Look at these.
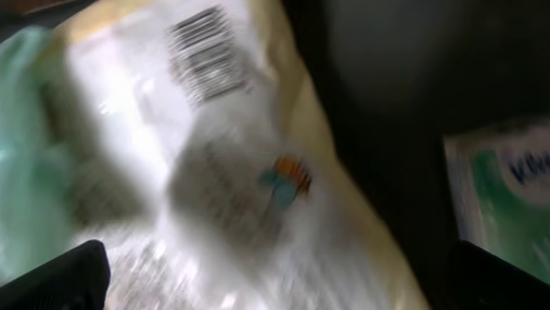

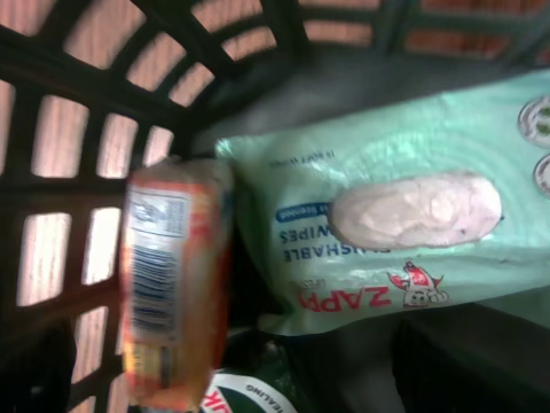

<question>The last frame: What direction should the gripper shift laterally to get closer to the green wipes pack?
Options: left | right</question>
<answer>right</answer>
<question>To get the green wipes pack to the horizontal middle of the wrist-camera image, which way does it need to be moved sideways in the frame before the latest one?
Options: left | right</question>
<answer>left</answer>
